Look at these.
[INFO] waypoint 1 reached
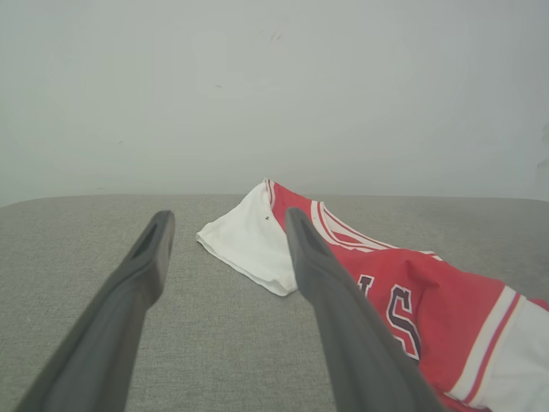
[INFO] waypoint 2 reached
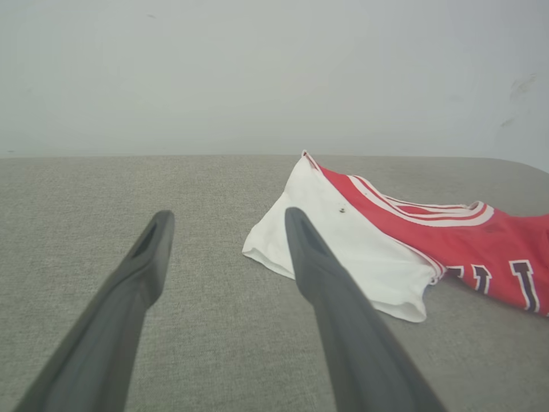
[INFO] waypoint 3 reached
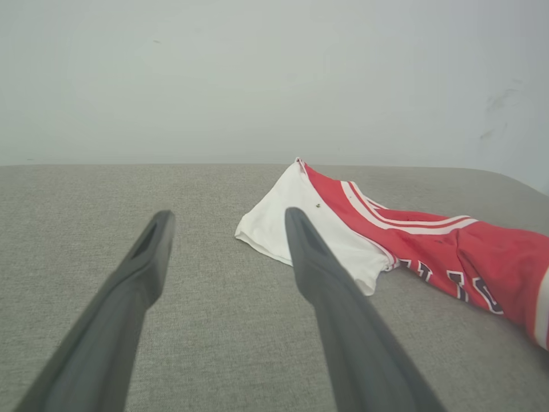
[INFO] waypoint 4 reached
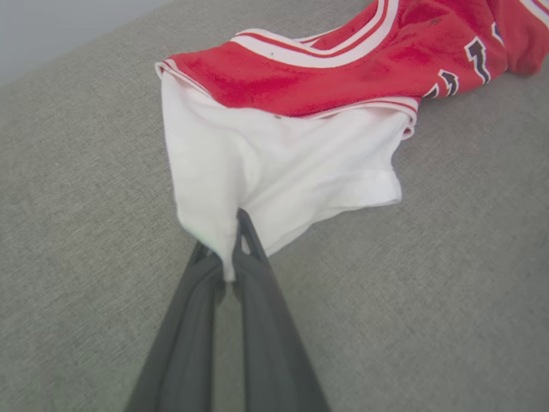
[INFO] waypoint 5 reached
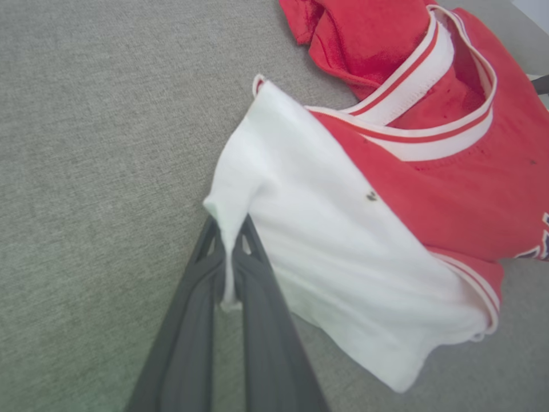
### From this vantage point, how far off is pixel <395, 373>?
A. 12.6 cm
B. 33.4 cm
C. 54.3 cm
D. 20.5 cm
A

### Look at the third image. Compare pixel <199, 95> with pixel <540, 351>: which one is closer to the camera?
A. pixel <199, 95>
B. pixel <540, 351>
B

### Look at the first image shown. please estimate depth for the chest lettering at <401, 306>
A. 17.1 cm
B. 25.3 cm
B

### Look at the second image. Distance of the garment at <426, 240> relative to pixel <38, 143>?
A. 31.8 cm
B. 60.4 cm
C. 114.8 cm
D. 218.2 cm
B

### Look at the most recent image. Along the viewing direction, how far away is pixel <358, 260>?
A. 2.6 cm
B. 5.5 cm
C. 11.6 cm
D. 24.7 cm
C

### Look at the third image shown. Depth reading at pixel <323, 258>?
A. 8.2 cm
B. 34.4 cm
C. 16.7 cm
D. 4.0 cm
A

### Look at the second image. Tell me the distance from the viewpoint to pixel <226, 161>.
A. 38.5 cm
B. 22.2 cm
A

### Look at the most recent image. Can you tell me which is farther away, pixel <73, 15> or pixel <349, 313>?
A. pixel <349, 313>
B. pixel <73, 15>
B

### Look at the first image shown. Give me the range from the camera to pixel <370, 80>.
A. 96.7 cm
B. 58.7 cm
B

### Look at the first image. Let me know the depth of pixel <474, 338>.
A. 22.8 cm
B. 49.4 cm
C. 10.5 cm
A

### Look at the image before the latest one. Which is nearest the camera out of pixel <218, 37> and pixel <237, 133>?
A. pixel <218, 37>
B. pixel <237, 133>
B

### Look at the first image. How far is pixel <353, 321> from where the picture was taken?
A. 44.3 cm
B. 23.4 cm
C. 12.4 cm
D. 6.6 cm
D

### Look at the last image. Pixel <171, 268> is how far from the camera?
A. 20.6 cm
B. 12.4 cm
B

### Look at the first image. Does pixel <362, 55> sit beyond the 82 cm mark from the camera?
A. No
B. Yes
A

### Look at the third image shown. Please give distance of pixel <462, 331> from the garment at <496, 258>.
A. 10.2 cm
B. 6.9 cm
B

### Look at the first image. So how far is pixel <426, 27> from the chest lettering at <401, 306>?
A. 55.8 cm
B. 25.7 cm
A

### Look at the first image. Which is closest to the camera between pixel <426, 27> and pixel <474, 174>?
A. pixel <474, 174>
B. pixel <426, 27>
B

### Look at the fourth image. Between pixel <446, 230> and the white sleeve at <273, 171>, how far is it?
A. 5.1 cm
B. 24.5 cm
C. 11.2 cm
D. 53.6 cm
C

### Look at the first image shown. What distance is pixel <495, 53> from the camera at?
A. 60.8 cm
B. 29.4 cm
A

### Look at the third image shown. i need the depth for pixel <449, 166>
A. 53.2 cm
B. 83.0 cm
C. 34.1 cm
B

